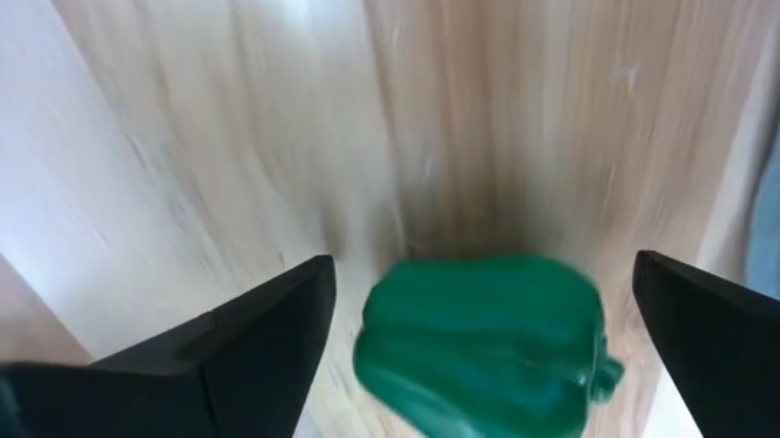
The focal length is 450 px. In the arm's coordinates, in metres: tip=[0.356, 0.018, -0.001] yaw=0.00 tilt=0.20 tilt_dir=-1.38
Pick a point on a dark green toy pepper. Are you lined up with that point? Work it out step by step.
Dark green toy pepper: at (478, 342)
Where the gripper would land: (483, 273)
Offset right in the image ≈ -0.004 m
Offset up in the image ≈ 0.001 m
Image right, in the arm's axes = (cos(yaw), sin(yaw)) = (cos(0.00), sin(0.00)) = (1.000, 0.000)
Image up, in the arm's axes = (-sin(yaw), cos(yaw)) = (0.000, 1.000)
Move = offset right × image right + offset up × image up = -0.004 × (1.000, 0.000) + 0.001 × (0.000, 1.000) = (-0.004, 0.001) m
Target = tip + move = (0.356, 0.018) + (-0.004, 0.001) = (0.352, 0.019) m
Distance to move = √((-0.004)² + 0.001²) = 0.004 m
Lined up (within 0.02 m)? 0.004 < 0.02, so yes
